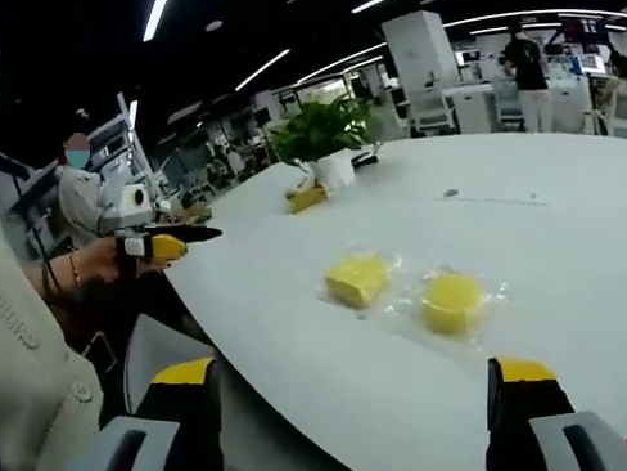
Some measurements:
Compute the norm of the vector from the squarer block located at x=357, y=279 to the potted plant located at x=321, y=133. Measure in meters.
0.57 m
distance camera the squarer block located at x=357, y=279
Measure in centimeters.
41 cm
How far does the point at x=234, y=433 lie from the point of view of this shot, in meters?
0.30 m
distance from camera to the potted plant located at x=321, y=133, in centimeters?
83 cm
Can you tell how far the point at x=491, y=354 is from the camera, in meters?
0.24 m
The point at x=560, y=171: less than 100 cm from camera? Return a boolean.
true
